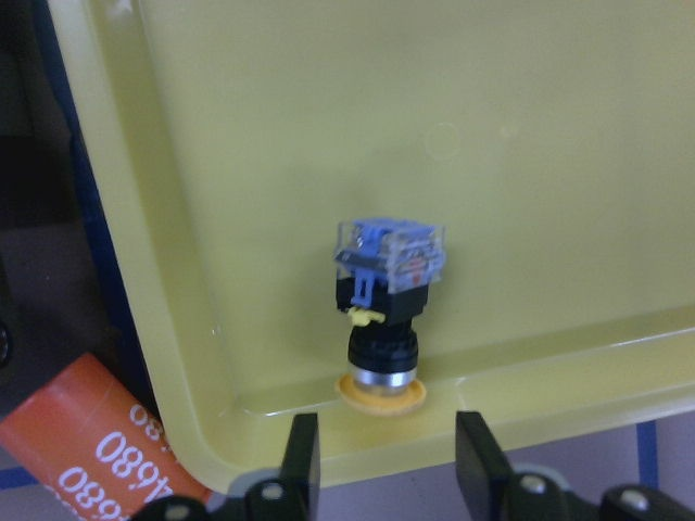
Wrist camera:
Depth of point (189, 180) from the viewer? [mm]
Approx. 216 mm.
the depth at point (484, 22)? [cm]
Approx. 21.1 cm.
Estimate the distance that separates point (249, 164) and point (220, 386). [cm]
Approx. 9.9 cm.
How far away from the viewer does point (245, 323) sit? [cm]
Approx. 22.8 cm.
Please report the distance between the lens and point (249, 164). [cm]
Approx. 21.6 cm.
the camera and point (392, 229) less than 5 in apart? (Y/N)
N.
